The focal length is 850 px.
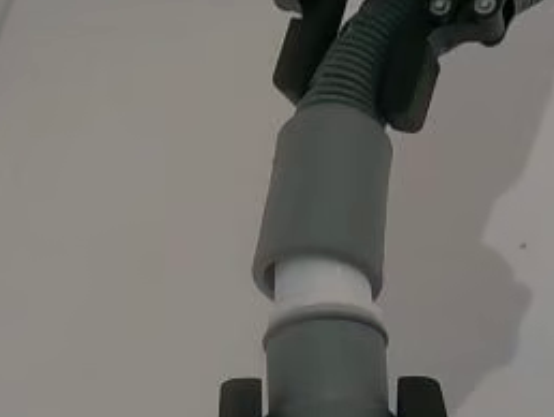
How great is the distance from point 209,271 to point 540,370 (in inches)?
6.57

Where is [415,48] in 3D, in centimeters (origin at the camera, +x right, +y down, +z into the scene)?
(3.2, -3.6, 19.8)

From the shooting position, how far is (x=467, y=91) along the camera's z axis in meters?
0.375

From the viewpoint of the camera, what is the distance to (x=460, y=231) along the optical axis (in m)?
0.329

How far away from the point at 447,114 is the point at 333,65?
184 mm

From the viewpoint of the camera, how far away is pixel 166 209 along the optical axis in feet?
1.426

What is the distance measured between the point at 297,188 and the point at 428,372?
0.141 m

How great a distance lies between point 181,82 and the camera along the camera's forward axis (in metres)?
0.497

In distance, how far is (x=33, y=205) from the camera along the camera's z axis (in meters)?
0.506

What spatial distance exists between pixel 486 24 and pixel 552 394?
132mm

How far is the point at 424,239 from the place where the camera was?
1.099 ft

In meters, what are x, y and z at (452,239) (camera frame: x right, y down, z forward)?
(0.068, 0.012, 0.328)

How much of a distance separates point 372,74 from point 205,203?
0.769ft

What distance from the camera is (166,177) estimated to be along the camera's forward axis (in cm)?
45.2

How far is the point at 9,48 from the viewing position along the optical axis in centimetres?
64.3

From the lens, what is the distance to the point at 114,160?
19.15 inches

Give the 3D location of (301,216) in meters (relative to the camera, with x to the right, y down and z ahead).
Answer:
(0.005, 0.002, 0.176)

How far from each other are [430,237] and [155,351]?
0.133 meters
